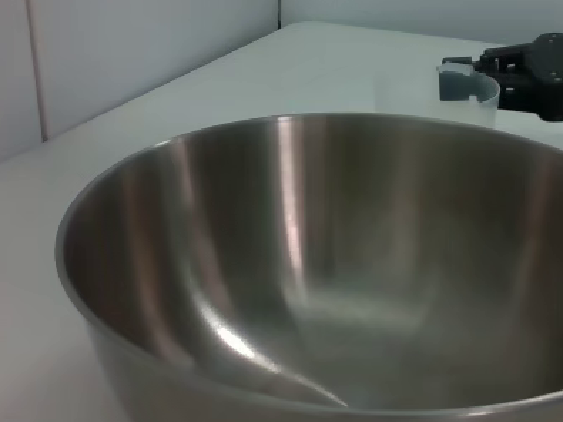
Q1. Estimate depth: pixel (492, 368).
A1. 368 millimeters

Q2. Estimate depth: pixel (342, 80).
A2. 739 millimeters

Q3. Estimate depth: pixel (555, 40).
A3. 529 millimeters

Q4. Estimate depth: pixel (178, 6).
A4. 728 millimeters

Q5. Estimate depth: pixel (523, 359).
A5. 363 millimeters

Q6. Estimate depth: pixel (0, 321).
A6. 411 millimeters

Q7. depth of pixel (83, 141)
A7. 612 millimeters

